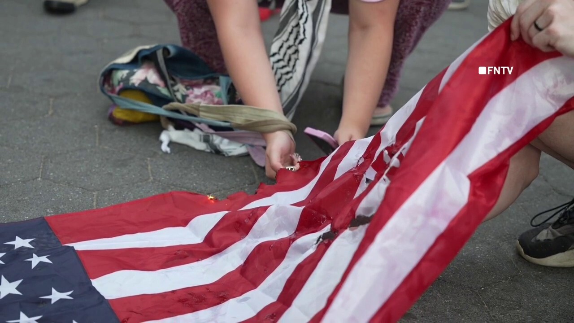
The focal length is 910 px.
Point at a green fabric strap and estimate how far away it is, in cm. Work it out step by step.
Location: (239, 116)
Opposite edges: (164, 106), (296, 126)
Apparent span = √((296 - 164)² + (126 - 106)²) = 134 px
Real span ≈ 28.0 cm
Distance from the camera = focal length × real span / apparent span = 910 × 28.0 / 134 = 190.1 cm
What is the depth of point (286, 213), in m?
1.591
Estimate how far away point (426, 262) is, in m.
1.336
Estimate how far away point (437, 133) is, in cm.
136.7
